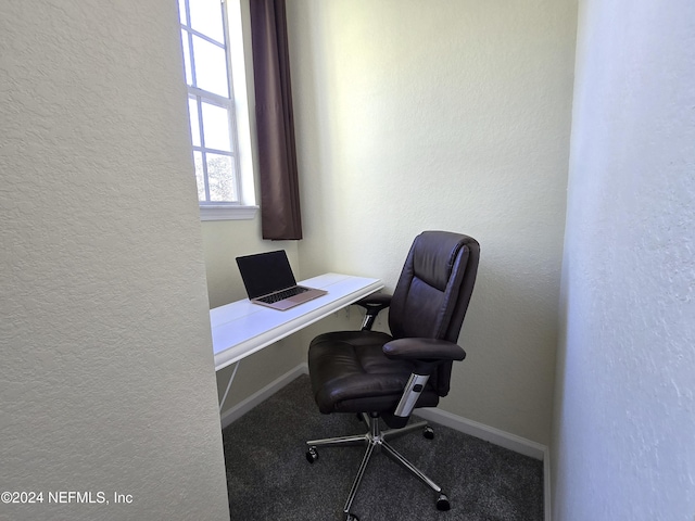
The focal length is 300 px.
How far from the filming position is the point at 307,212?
2072 millimetres

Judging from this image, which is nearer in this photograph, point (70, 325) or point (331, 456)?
point (70, 325)

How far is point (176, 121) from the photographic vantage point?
65 centimetres

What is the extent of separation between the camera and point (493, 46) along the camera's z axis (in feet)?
4.53

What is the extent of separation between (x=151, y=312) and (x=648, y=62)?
885 millimetres

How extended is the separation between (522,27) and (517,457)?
6.59 ft

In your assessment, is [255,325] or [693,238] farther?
[255,325]

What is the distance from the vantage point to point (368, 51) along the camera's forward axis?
1.69 metres

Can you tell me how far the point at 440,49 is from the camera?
150 centimetres

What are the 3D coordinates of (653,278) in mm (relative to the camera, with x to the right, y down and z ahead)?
(317, 19, 315)

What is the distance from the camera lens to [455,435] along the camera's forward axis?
1.68m

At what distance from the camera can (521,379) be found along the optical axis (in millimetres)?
1525

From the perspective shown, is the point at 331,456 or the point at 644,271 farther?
the point at 331,456

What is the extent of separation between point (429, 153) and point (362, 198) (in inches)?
18.2

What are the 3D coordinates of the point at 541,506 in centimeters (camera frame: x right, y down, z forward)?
(81, 102, 127)

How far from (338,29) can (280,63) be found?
387 millimetres

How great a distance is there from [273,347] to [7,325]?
1720 mm

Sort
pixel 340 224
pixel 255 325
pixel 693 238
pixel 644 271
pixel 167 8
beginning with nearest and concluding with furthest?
pixel 693 238, pixel 644 271, pixel 167 8, pixel 255 325, pixel 340 224

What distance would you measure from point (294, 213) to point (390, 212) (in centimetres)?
62

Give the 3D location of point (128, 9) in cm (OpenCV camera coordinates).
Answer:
(-41, -47, 57)

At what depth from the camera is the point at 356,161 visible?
183 cm

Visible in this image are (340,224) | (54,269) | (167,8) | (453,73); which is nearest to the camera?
(54,269)

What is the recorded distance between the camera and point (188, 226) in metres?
0.68
